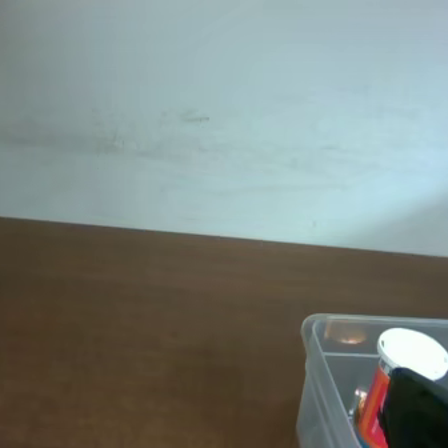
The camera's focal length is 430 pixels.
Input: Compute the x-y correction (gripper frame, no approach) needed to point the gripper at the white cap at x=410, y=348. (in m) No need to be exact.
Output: It's 0.12 m right and 0.08 m down.
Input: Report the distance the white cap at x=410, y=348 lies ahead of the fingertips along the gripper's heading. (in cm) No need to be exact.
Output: Still 11 cm.
